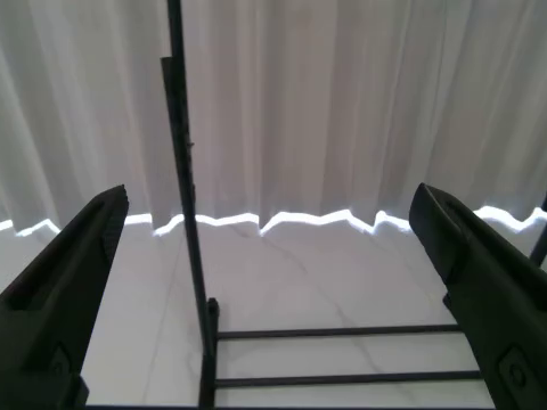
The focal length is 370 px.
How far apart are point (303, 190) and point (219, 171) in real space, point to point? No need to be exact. 0.3m.
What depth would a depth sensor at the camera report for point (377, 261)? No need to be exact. 1.3m.
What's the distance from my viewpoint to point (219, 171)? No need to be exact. 1.4m.
